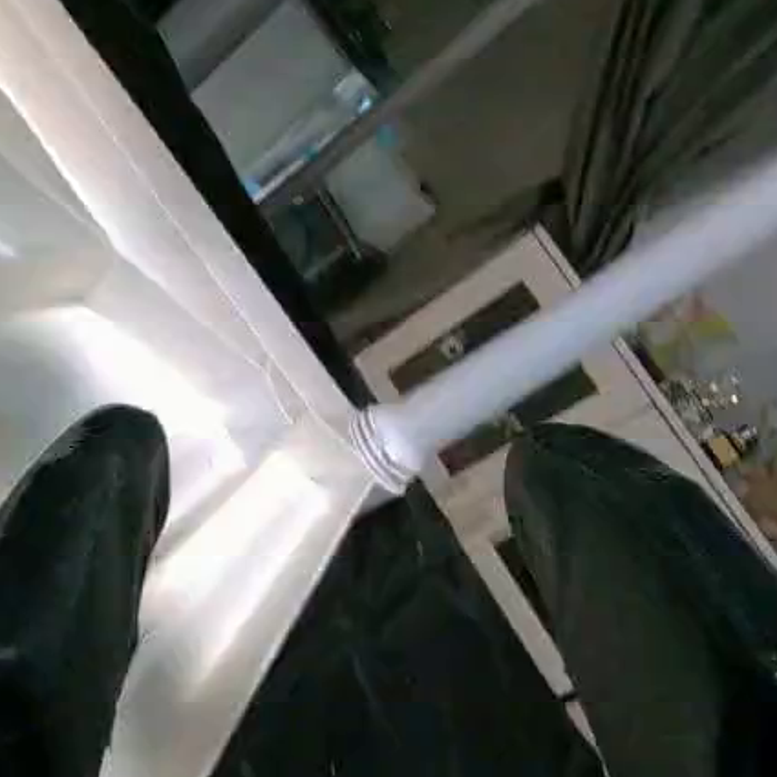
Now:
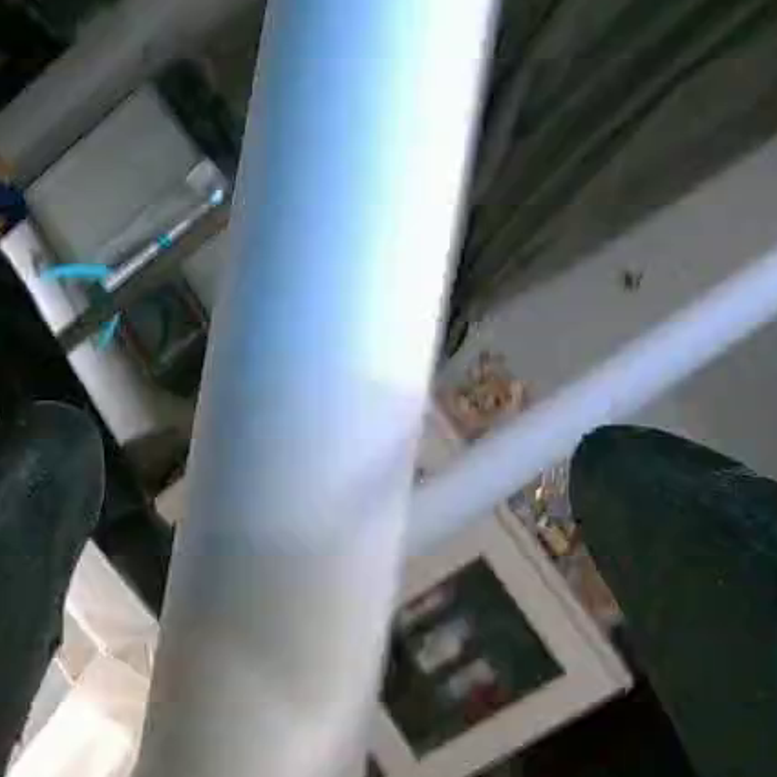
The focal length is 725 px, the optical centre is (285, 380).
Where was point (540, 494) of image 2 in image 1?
[706, 405]
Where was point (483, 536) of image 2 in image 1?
[640, 435]
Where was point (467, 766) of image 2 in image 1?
hidden
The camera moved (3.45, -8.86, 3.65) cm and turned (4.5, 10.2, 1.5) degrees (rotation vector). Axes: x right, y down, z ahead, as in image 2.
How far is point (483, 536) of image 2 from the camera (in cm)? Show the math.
In image 1: (640, 435)
Lens distortion: small
Without the rotation = (640, 435) rotated by (-4.5, -10.2, -1.5) degrees = (495, 480)
Shift in y = 480 − 536 = -56 px
Pixels from centre = 480 − 380 = 100 px
Depth = (focal length × move down − pixels from centre × move ahead) ÷ shift = (725 × (-8.86) − 100 × 3.65) ÷ (-56) = (-6423.5 − 365) ÷ (-56) = -6788.5 ÷ (-56) = 121.2 cm
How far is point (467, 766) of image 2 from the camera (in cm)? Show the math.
In image 1: hidden, so can't triangulate
Depth ≈ 115.7 cm
